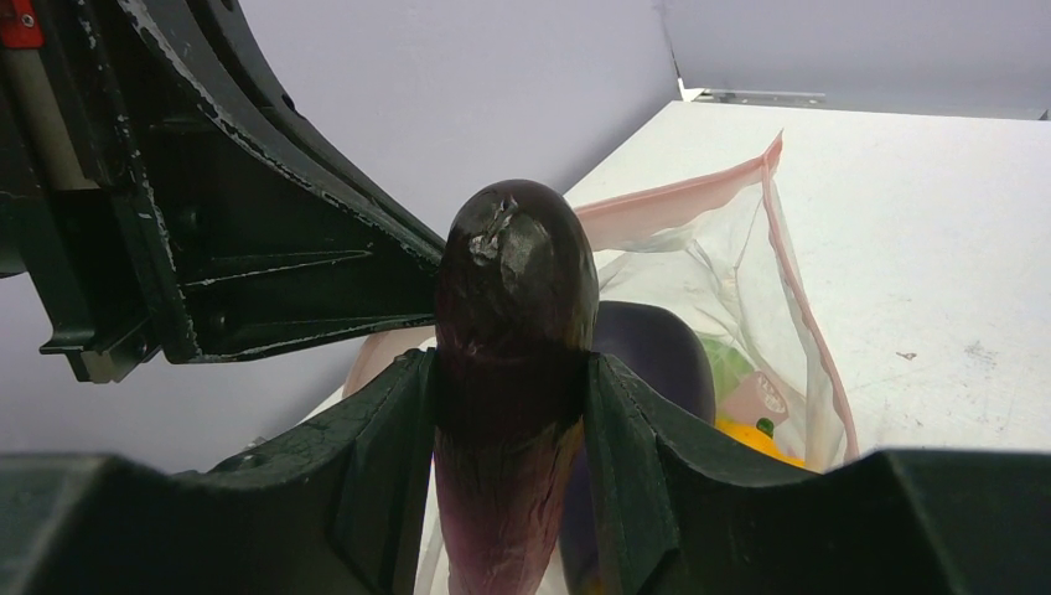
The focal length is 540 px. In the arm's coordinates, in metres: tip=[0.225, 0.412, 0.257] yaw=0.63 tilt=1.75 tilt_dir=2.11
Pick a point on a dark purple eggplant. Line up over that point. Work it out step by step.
Dark purple eggplant: at (516, 300)
Where the gripper would land: (510, 362)
Gap right in the image ≈ 0.015 m
Gap up in the image ≈ -0.011 m, ignoring height (the point only appears above the landing spot because of the viewpoint)
Image right, in the arm's axes = (cos(yaw), sin(yaw)) = (cos(0.63), sin(0.63)) = (0.808, 0.589)
Image up, in the arm's axes = (-sin(yaw), cos(yaw)) = (-0.589, 0.808)
Move = gap right × image right + gap up × image up = 0.015 × (0.808, 0.589) + (-0.011) × (-0.589, 0.808) = (0.019, 0.000) m
Goal = tip + move = (0.225, 0.412) + (0.019, 0.000) = (0.244, 0.412) m
Length of the move = √(0.019² + 0.000²) = 0.019 m
Already lined up (within 0.02 m)? 0.019 < 0.02, so yes
